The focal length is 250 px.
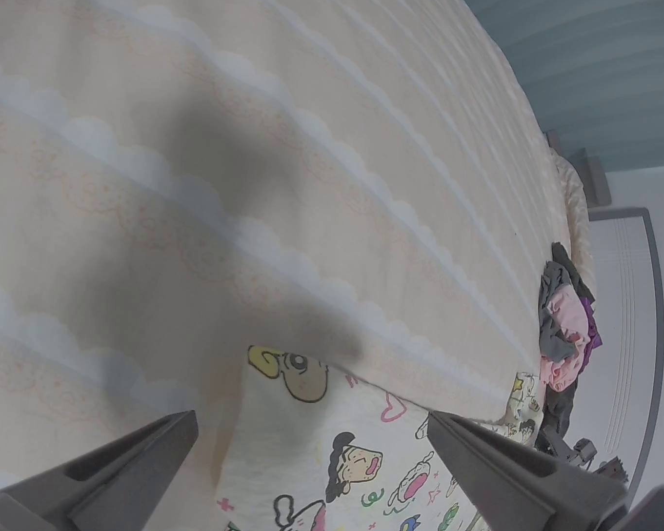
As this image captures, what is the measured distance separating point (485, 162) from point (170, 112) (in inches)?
13.33

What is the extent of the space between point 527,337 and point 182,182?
1.622ft

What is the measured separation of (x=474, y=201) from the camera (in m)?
0.25

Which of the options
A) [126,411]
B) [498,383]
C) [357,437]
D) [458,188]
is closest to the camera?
[126,411]

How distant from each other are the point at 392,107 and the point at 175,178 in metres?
0.17

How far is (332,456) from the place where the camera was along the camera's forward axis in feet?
0.37

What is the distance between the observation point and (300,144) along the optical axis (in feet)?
0.43

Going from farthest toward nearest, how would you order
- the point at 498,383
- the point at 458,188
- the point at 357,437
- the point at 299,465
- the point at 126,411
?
the point at 498,383
the point at 458,188
the point at 357,437
the point at 299,465
the point at 126,411

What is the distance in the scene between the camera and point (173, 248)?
0.09 meters

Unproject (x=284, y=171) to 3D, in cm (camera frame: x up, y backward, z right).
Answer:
(4.7, -12.3, -2.3)

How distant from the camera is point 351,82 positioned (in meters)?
0.16

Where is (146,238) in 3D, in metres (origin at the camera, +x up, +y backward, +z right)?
(0.012, -0.084, -0.072)

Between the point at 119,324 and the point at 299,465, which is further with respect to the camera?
the point at 299,465

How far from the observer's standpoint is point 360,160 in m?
0.15

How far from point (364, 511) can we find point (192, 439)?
14.3cm

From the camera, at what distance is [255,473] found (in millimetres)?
89

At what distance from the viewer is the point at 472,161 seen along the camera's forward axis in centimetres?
26.4

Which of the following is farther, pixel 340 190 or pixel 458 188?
pixel 458 188

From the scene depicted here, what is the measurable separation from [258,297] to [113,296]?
60 millimetres

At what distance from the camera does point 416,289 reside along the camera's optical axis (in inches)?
6.90

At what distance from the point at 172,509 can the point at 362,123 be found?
0.24 meters

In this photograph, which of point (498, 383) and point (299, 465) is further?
point (498, 383)

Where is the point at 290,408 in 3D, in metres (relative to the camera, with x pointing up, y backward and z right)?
(-0.065, -0.103, -0.018)
